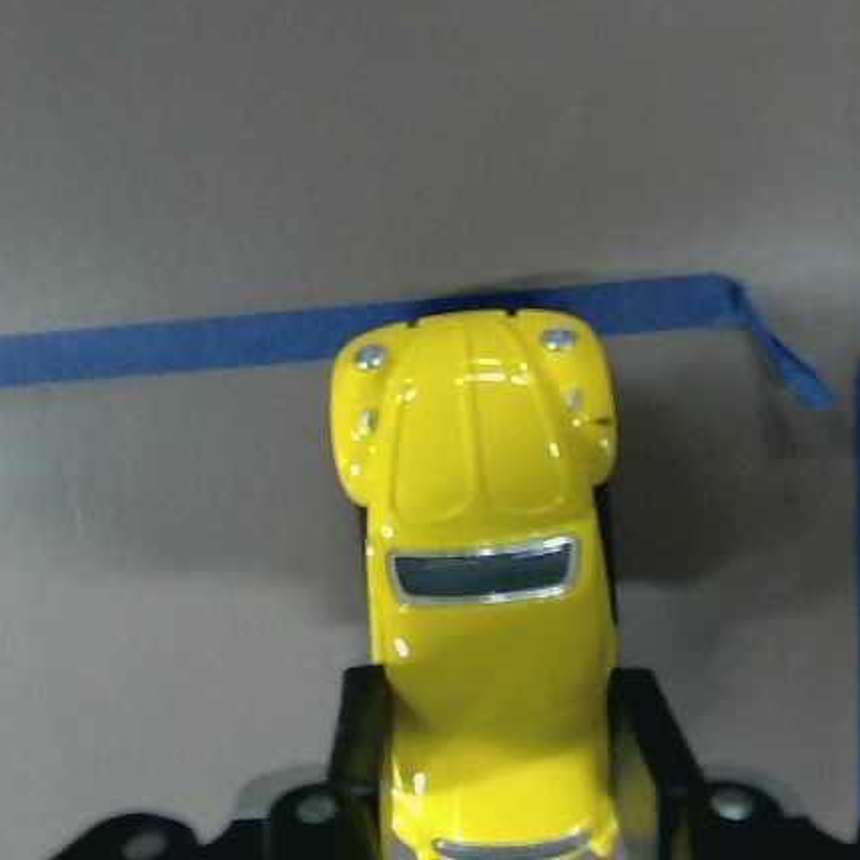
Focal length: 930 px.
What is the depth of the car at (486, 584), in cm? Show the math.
True size ≈ 4.0 cm
Endpoints: (367, 584), (610, 584)
Size in pixels = 610 − 367 = 243 px
Depth = focal length × true size / size in pixels = 930 × 4.0 / 243 = 15.3 cm
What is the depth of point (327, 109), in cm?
17.2
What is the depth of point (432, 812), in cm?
15.3
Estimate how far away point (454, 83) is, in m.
0.17
